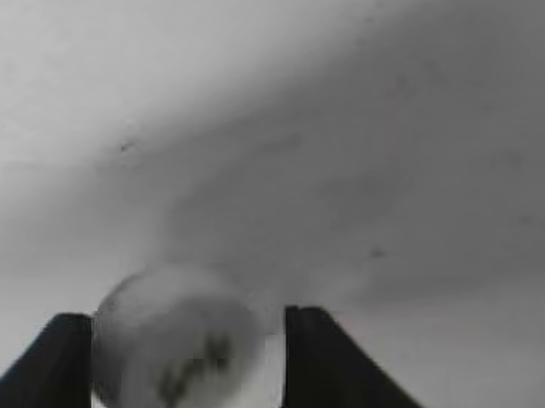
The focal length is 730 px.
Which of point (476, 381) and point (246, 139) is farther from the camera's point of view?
point (476, 381)

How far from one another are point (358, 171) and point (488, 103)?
0.02 metres

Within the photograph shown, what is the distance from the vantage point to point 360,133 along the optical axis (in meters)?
0.13

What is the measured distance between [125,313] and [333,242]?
0.04 meters

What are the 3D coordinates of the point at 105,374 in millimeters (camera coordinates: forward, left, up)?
(115, 26, -27)

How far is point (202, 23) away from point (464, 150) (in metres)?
0.05

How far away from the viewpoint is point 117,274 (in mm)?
135

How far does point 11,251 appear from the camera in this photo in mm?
133

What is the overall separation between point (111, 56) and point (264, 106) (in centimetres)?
2.7

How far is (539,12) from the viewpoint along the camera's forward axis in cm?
12.0

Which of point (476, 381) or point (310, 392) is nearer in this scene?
point (310, 392)

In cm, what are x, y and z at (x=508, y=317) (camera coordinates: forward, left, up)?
(14.1, -4.3, -2.1)

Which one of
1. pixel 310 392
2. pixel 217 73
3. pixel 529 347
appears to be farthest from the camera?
pixel 529 347

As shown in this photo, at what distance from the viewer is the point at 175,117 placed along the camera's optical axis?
124 mm

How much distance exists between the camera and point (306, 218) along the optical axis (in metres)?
0.13

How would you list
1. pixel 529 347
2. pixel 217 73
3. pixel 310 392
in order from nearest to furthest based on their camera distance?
1. pixel 310 392
2. pixel 217 73
3. pixel 529 347

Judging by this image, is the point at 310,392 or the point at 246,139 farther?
the point at 246,139

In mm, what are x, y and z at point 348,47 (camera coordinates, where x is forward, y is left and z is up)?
(121, -12, 25)

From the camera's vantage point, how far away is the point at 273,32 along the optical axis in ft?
0.39

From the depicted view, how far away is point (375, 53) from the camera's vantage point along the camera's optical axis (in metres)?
0.12

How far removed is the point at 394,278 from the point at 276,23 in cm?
5.1

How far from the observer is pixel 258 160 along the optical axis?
0.419 ft

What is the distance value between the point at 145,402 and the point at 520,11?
0.278 feet
